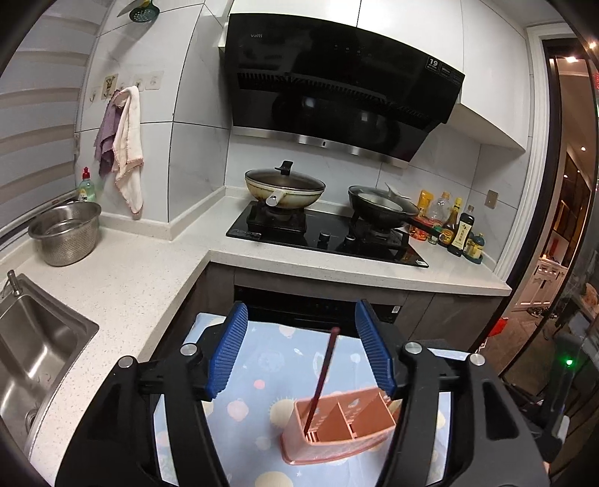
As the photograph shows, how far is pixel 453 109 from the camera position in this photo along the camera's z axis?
70.9 cm

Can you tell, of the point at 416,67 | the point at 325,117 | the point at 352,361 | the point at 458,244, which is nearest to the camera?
the point at 352,361

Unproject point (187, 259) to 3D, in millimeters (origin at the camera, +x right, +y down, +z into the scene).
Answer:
(-303, 44, 569)

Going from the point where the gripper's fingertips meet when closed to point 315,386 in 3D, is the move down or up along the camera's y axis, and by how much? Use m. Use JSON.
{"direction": "down", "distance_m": 0.234}

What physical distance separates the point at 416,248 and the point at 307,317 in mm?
599

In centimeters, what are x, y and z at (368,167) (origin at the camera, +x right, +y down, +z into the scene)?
(35.8, -39.4, 111.8)

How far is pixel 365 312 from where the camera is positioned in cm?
10.8

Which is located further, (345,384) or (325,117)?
(325,117)

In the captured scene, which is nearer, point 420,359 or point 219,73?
point 420,359

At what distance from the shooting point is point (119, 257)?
1.611ft

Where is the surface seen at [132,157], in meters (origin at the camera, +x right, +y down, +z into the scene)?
(-0.471, -0.241, 0.489)

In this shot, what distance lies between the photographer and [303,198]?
0.813 meters

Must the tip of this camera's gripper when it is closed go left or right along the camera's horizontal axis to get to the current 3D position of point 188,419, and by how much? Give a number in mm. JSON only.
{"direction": "left", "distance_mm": 31}

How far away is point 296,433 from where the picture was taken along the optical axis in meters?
0.192

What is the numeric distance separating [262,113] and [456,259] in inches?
45.23

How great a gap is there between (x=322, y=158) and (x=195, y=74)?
0.738 m

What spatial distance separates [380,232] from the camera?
3.089ft

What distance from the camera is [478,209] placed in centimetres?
107.1

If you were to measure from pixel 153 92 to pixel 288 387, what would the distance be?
0.800 meters

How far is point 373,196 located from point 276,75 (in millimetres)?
621

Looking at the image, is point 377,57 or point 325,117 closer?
point 377,57

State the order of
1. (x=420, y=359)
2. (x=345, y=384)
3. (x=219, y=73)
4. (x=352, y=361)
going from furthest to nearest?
(x=219, y=73)
(x=352, y=361)
(x=345, y=384)
(x=420, y=359)

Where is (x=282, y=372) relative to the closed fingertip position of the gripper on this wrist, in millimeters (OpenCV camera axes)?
(-33, 211, 258)

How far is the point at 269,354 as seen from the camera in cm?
41.9

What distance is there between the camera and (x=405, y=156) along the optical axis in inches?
39.49

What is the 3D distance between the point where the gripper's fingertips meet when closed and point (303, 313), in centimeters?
66.6

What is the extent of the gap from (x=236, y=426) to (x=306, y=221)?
825mm
